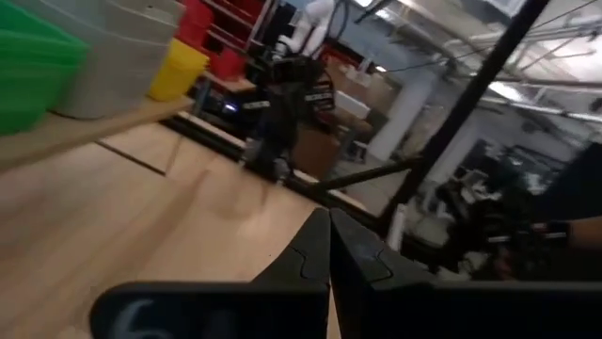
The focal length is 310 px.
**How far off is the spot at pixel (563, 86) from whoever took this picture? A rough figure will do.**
Around 4.3 meters

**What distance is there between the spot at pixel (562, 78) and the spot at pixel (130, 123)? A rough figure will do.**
Around 5.5 meters

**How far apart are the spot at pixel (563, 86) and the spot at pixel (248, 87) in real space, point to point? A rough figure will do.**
Around 4.5 meters

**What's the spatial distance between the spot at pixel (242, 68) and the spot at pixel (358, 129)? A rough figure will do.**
Around 1.1 meters

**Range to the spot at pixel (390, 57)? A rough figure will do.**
Around 4.8 meters

